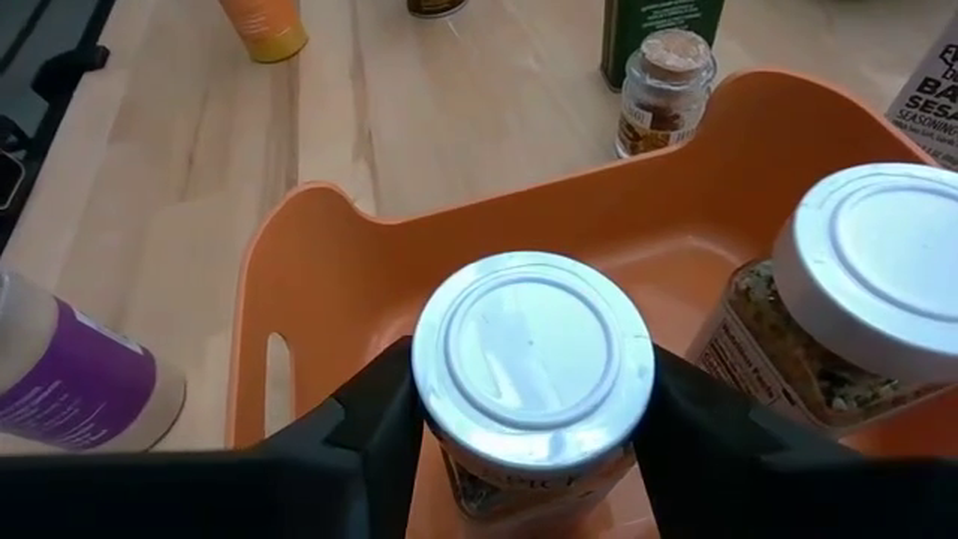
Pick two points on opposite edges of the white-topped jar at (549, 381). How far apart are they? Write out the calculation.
Actual span ~ 4.1 cm
Opposite edges: (428, 422), (651, 348)
Span in the image = sqrt((651 - 428)**2 + (422 - 348)**2) = 235 px
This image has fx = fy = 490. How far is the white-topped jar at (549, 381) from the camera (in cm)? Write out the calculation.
Distance from the camera = focal length * actual span / span in the image = 490 * 4.1 / 235 = 8.5 cm
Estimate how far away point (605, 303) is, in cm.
9.0
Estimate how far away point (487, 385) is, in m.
0.082
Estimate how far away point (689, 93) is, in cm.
21.2
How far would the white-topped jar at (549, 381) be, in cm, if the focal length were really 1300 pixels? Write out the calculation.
Distance from the camera = focal length * actual span / span in the image = 1300 * 4.1 / 235 = 22.7 cm
